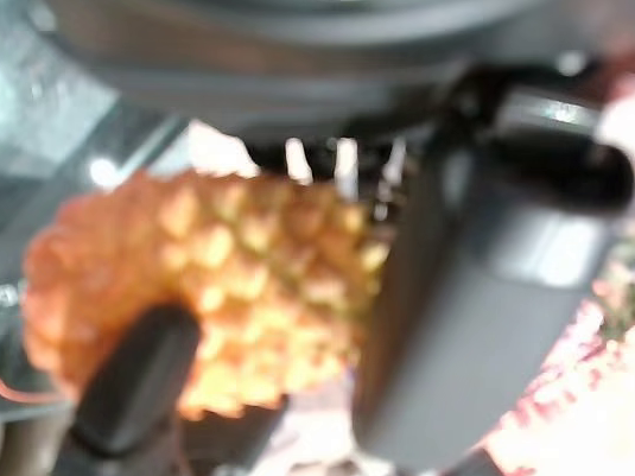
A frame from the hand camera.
| the surface at (386,204) depth | 15.4 cm |
| nearer item, the surface at (52,113) vs the surface at (56,356) | the surface at (56,356) |
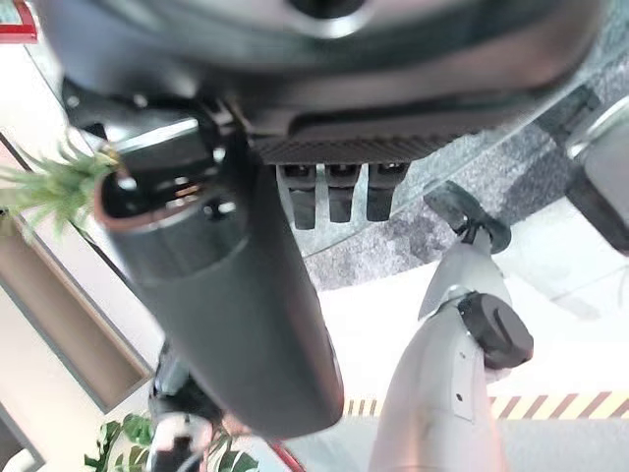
| the surface at (232,362) depth | 7.9 cm |
| nearer item, the surface at (483,315) vs the surface at (486,224) | the surface at (483,315) |
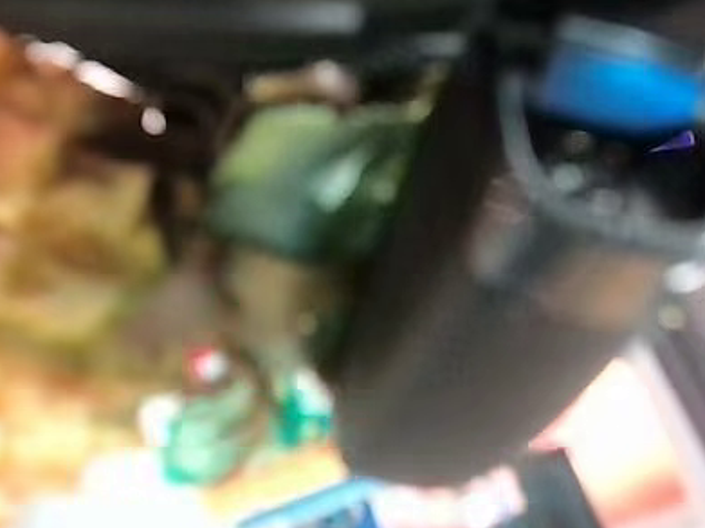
| the surface at (132,199) depth | 8.4 cm |
